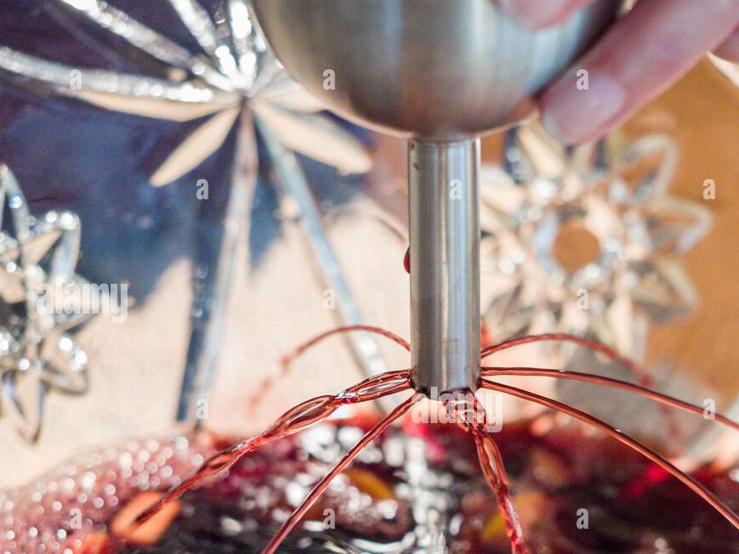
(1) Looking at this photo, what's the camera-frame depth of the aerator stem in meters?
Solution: Roughly 0.319 m.
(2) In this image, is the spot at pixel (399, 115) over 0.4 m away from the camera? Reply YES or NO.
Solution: NO
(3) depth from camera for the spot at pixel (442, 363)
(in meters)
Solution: 0.325 m or so.
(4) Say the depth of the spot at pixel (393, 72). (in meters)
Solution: It's about 0.285 m away.
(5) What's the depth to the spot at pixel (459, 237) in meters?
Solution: It's about 0.318 m away.
